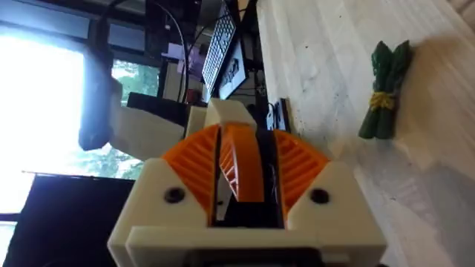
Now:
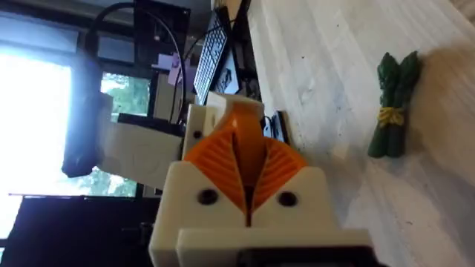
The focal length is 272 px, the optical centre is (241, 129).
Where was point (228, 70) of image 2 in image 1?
[236, 60]
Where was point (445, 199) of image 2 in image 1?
[425, 176]
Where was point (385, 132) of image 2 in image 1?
[375, 115]
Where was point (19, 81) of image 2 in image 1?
[32, 65]
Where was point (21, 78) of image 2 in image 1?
[34, 62]
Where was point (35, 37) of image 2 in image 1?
[49, 22]
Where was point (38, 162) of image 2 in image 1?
[48, 144]
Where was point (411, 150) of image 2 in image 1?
[399, 132]
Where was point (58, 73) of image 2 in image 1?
[70, 58]
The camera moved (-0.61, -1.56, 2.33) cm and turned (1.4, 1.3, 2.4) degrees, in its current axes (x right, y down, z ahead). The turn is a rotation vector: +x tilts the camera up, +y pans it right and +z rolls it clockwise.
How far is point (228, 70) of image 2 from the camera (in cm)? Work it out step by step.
Same point in image 1: (236, 60)
Lens distortion: small
Without the rotation = (236, 60) rotated by (-1.4, -1.3, -2.4) degrees = (227, 67)
Shift in y = 67 - 70 = -3 px, too small to triangulate
Depth by eye ≈ 95.4 cm
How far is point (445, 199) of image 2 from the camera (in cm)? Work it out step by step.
Same point in image 1: (425, 176)
Lens distortion: small
Without the rotation = (425, 176) rotated by (-1.4, -1.3, -2.4) degrees = (419, 175)
Shift in x = 419 - 445 = -26 px
Pixels from centre = 419 - 241 = 178 px
Depth = (focal length * move right - pixels from centre * move ahead) / shift = (272 * (-0.61) - 178 * 2.33) / (-26) = (-165.92 - 414.74) / (-26) = -580.66 / (-26) = 22.3 cm
